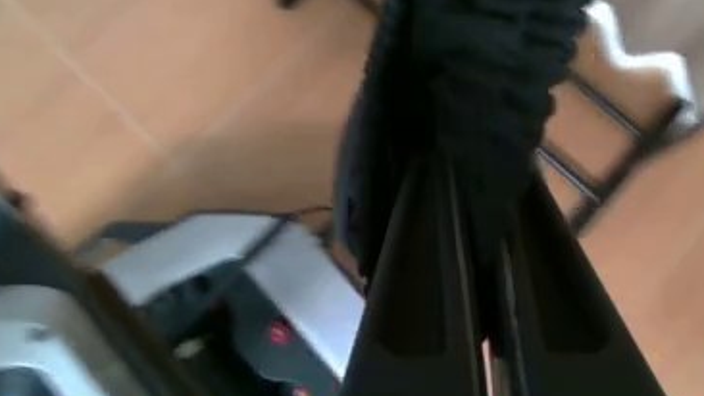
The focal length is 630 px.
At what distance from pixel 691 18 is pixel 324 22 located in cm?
72.1

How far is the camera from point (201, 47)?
4.355 ft

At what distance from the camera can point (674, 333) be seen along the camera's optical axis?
1174 millimetres

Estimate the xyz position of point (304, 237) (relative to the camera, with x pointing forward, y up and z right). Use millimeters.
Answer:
(981, -60, -69)

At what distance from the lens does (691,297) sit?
118.3cm

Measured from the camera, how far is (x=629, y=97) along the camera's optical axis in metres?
1.271

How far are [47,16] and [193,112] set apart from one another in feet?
1.195

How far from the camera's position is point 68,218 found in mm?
1271

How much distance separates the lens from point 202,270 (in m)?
0.987

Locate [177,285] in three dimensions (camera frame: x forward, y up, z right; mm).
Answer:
(988, -132, -259)

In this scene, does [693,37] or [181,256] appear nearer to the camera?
[181,256]

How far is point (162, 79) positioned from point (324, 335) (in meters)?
0.670

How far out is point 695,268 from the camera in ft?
3.916

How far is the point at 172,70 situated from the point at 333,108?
0.337 metres

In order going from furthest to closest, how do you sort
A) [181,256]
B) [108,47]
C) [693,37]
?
[108,47], [693,37], [181,256]

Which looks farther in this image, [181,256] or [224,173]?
[224,173]

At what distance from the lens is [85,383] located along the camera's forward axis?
1.080 ft

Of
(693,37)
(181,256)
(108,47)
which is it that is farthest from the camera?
(108,47)

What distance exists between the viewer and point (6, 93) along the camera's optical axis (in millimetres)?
1317

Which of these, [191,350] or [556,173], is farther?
[556,173]

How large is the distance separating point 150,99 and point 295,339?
626mm

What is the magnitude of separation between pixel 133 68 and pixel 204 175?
0.889ft

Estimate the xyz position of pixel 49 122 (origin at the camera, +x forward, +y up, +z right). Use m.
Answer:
(1.305, 0.151, -0.592)
